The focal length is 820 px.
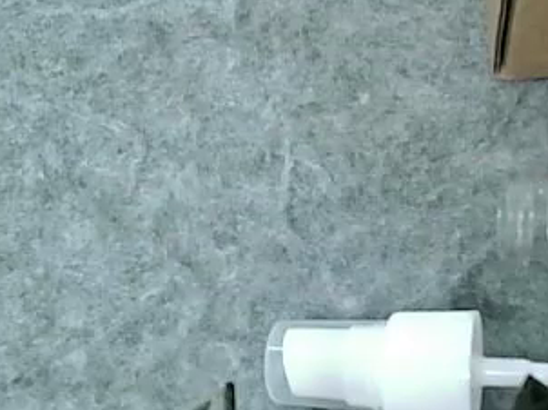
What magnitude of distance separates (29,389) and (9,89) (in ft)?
0.27

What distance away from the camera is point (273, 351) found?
0.540ft

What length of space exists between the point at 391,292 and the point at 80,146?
0.09 metres

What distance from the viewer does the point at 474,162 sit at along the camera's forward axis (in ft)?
0.61

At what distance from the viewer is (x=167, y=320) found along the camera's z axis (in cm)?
18.7

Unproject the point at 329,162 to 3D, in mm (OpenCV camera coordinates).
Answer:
(13, -10, 195)

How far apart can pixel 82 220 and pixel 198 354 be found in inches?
1.84

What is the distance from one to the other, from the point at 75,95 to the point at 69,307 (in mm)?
59

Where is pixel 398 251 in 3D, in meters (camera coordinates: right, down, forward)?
(0.028, 0.010, 0.181)

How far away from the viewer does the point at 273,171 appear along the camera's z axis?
197 mm

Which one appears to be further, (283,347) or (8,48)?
(8,48)

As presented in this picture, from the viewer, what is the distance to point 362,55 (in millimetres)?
206

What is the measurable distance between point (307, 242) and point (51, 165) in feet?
0.23

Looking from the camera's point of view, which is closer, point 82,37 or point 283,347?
point 283,347

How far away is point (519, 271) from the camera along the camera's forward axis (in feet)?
0.56

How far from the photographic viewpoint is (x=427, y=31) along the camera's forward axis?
8.05 inches

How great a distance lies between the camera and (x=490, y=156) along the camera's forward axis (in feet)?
0.61

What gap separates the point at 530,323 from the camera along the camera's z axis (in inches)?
6.61

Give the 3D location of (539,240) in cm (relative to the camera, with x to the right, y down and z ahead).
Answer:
(5.5, 0.7, 16.7)

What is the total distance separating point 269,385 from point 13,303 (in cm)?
7.0
